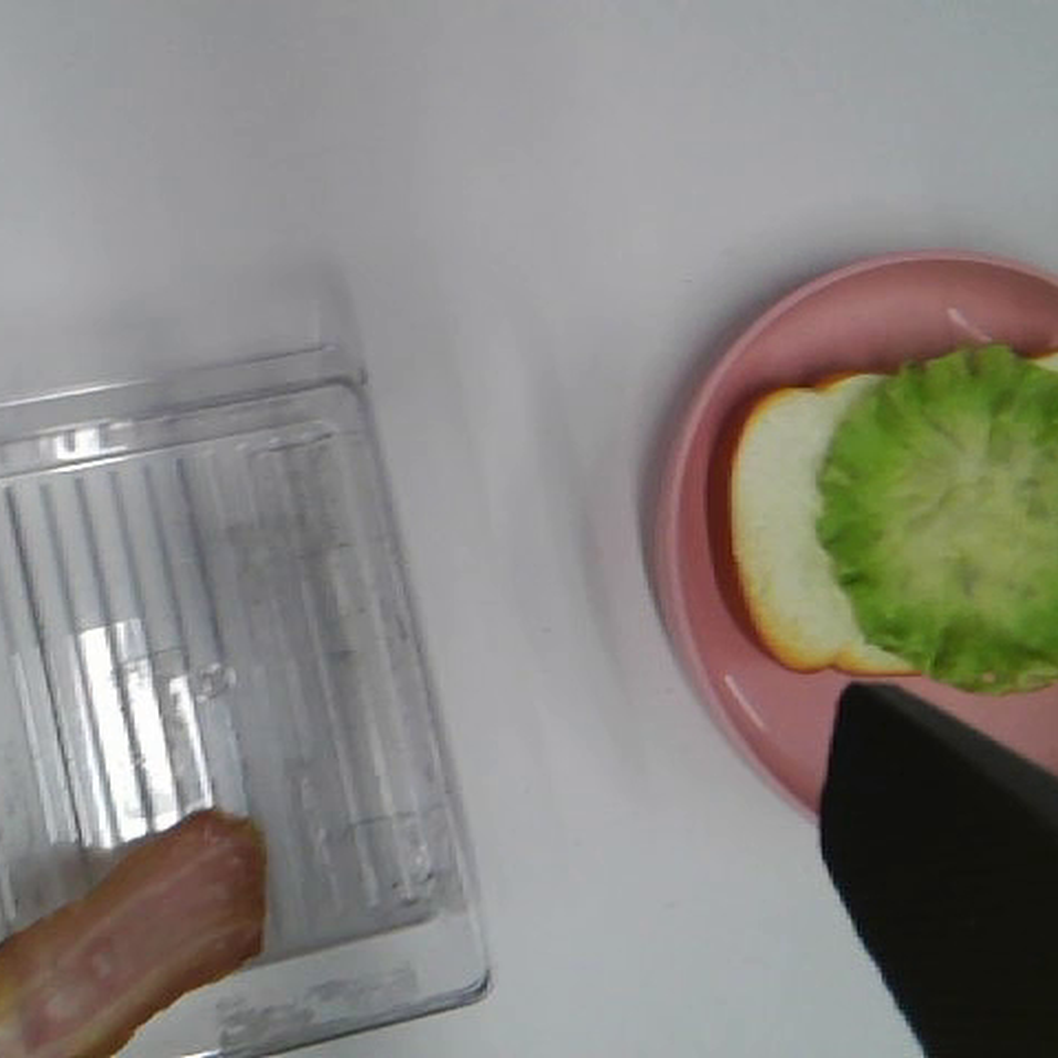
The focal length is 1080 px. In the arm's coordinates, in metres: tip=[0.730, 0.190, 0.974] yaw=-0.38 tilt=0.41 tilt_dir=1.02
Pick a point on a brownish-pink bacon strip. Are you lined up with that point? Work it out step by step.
Brownish-pink bacon strip: pixel (175, 920)
Spot straight below the gripper: (314, 605)
Gap right in the image ≈ -0.041 m
Gap up in the image ≈ -0.097 m
Image right, in the arm's axes = (cos(yaw), sin(yaw)) = (cos(-0.38), sin(-0.38)) = (0.929, -0.371)
Image up, in the arm's axes = (-sin(yaw), cos(yaw)) = (0.371, 0.929)
Move = gap right × image right + gap up × image up = -0.041 × (0.929, -0.371) + (-0.097) × (0.371, 0.929) = (-0.074, -0.075) m
New position = tip + move = (0.730, 0.190) + (-0.074, -0.075) = (0.656, 0.115) m
Distance to move = √((-0.074)² + (-0.075)²) = 0.105 m
Lined up (within 0.02 m)? 0.105 ≥ 0.02, so no
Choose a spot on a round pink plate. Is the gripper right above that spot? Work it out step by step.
Round pink plate: pixel (873, 314)
Spot straight below the gripper: (314, 605)
Gap right in the image ≈ 0.193 m
Gap up in the image ≈ 0.105 m
Image right, in the arm's axes = (cos(yaw), sin(yaw)) = (cos(-0.38), sin(-0.38)) = (0.929, -0.371)
Image up, in the arm's axes = (-sin(yaw), cos(yaw)) = (0.371, 0.929)
Move = gap right × image right + gap up × image up = 0.193 × (0.929, -0.371) + 0.105 × (0.371, 0.929) = (0.218, 0.026) m
New position = tip + move = (0.730, 0.190) + (0.218, 0.026) = (0.948, 0.216) m
Distance to move = √(0.218² + 0.026²) = 0.220 m
Lined up (within 0.02 m)? 0.220 ≥ 0.02, so no
